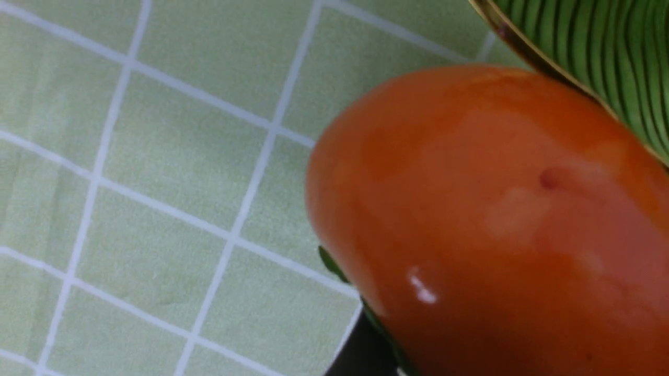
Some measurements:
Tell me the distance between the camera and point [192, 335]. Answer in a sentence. It's 0.170 m away.
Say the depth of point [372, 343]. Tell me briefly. 0.085 m.
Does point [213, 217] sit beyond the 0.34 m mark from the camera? No
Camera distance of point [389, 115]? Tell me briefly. Close to 0.099 m.
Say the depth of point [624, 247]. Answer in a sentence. I'd say 0.082 m.
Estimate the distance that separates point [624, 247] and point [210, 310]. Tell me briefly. 0.132 m
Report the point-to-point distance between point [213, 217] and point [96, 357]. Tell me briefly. Just about 0.073 m.
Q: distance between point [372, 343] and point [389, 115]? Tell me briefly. Somewhere around 0.046 m.
